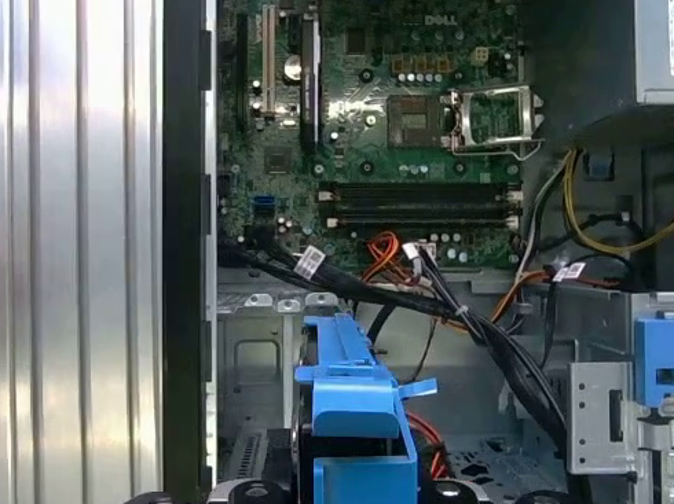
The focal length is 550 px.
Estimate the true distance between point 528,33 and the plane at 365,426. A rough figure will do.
I'd need a view that shows the plane, and this one doesn't.

Tell me how far into the scene the blue caddy at 352,418 sits, measured from the camera. A rough figure will do.
117 millimetres

